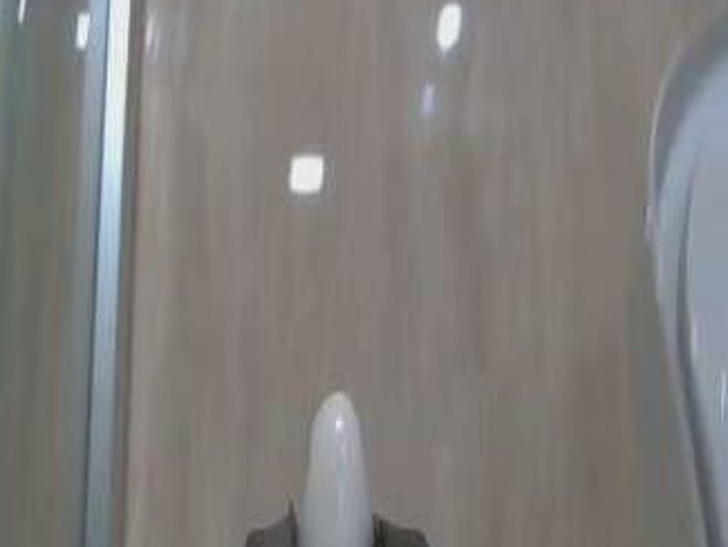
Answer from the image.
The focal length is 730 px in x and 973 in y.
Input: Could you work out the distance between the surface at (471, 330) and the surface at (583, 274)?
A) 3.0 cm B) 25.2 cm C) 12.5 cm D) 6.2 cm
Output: C
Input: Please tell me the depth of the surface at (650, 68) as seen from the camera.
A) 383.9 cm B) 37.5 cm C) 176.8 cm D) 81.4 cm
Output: D
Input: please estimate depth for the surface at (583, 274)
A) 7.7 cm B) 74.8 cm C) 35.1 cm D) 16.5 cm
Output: B
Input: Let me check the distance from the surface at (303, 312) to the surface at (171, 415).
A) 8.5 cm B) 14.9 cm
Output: B
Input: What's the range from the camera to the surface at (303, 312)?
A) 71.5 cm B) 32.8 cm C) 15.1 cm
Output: A
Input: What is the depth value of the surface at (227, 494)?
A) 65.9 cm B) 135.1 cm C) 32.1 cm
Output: A
